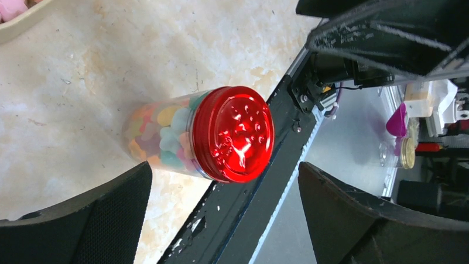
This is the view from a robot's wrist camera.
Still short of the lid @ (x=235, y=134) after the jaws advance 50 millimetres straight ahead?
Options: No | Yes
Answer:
No
